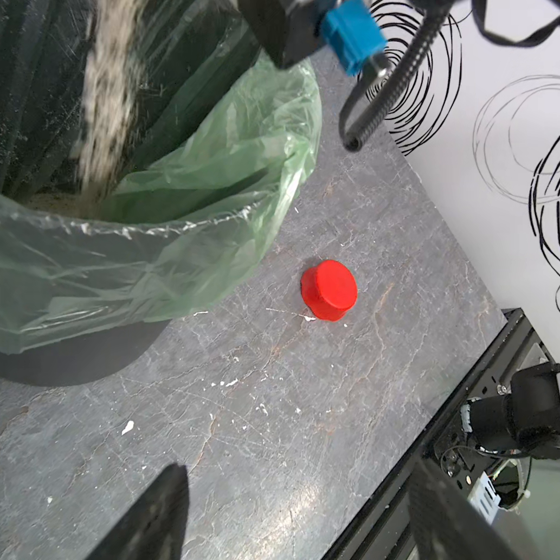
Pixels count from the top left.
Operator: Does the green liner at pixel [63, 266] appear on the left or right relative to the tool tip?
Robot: left
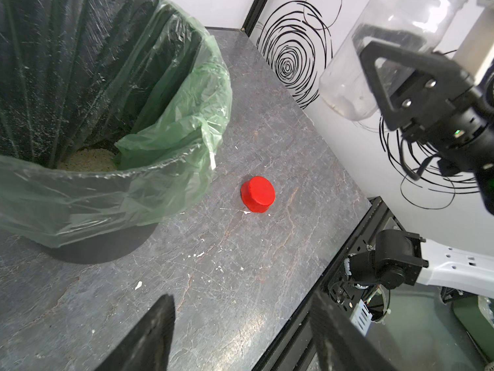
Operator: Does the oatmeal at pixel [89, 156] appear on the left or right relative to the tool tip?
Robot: left
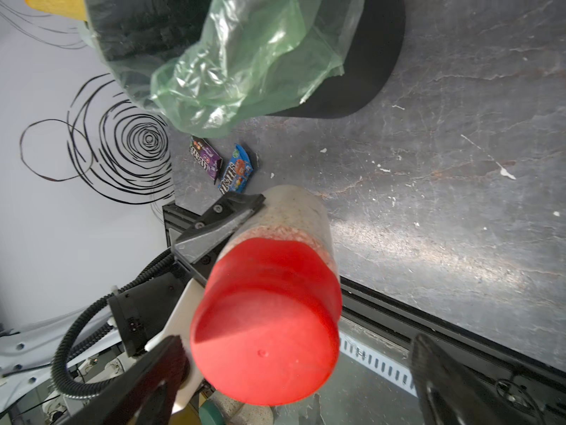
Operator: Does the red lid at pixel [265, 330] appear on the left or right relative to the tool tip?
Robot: left
